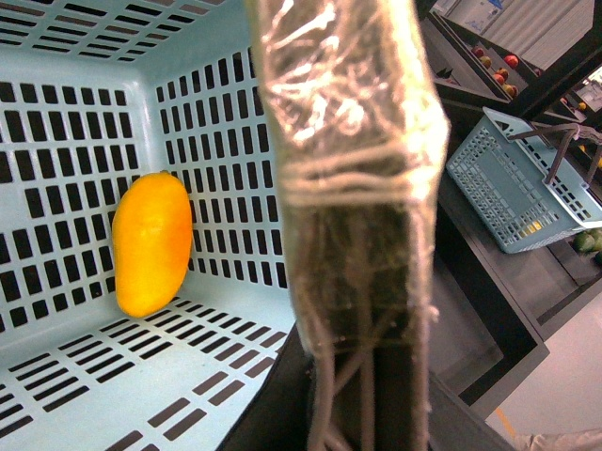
| real distance pixel (57, 344) to pixel (154, 170) | 15.1 centimetres |
| mango position in the image | (150, 242) |
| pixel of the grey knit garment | no grey knit garment in view |
